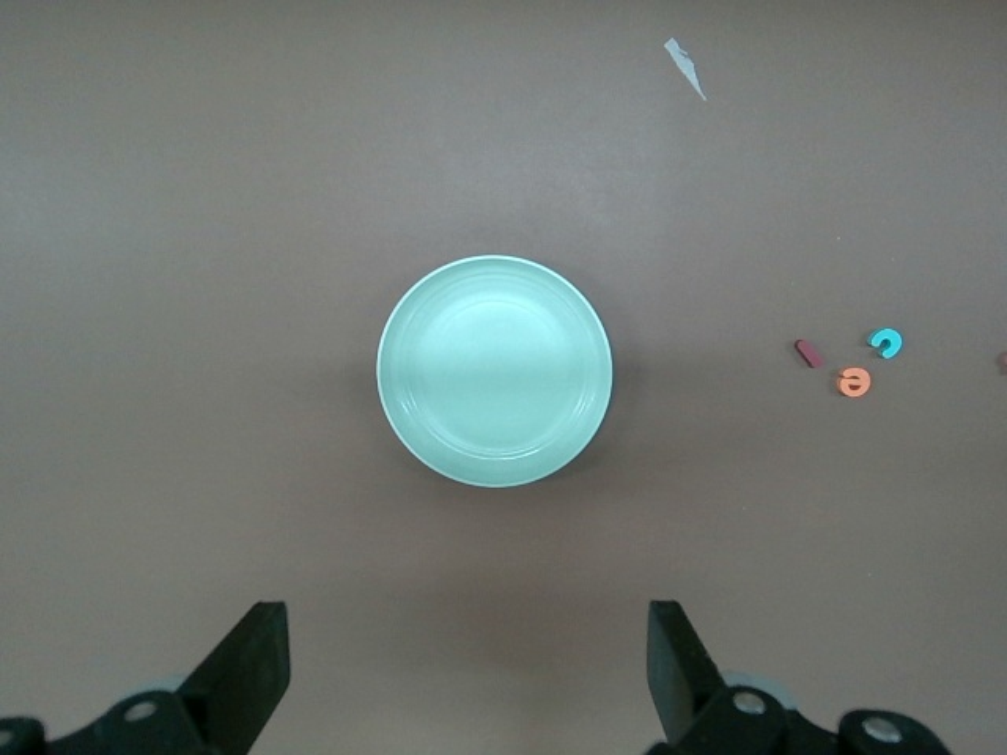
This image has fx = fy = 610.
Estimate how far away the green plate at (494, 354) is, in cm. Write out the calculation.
Actual size ≈ 19.6 cm
Edge pixels: (378, 371), (611, 371)
Size in pixels = 611 - 378 = 233 px
Depth = focal length * actual size / size in pixels = 610 * 19.6 / 233 = 51.3 cm
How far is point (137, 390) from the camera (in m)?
0.554
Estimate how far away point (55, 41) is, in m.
0.501
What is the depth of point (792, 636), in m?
0.565
